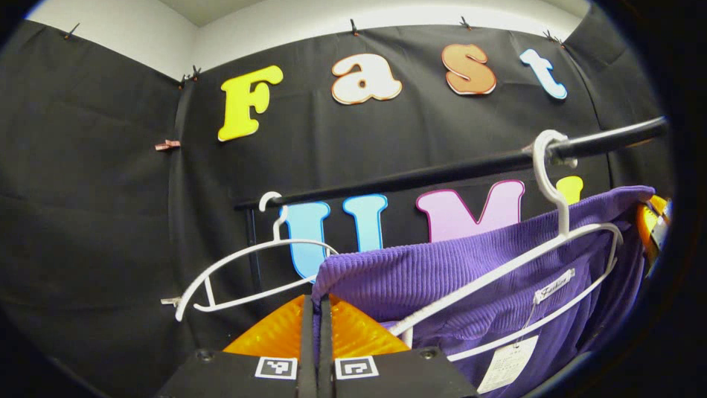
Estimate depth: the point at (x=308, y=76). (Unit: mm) 753 millimeters.
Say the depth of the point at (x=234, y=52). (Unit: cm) 110.7 centimeters.
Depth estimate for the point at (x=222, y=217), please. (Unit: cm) 77.4 centimeters.
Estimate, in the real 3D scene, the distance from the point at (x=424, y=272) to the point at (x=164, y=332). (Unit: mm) 1070 millimeters.
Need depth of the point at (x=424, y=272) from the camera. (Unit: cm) 15.3 centimeters.
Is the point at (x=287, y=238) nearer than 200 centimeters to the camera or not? Yes.
